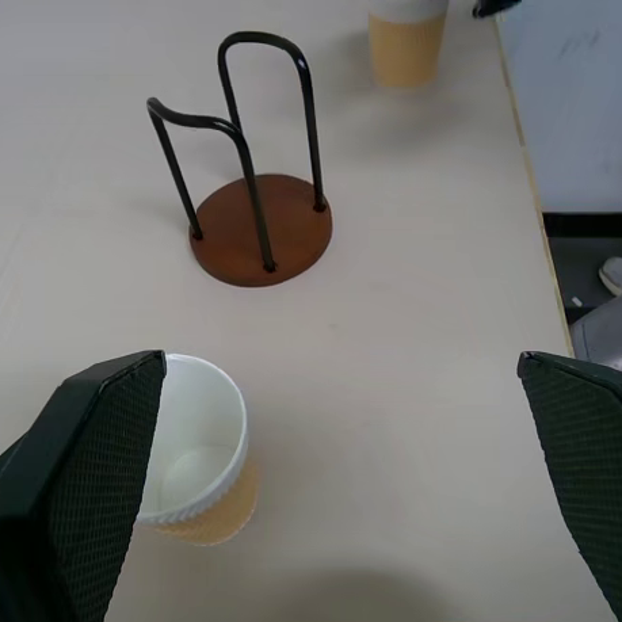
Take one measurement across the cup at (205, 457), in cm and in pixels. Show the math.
Physical size ≈ 7.7 cm
Opposite edges: (190, 541), (221, 370)
Apparent size = √((221 - 190)² + (541 - 370)²) = 174 px
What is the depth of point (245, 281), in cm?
36.2
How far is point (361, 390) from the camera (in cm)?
31.5
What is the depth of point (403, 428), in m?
0.300
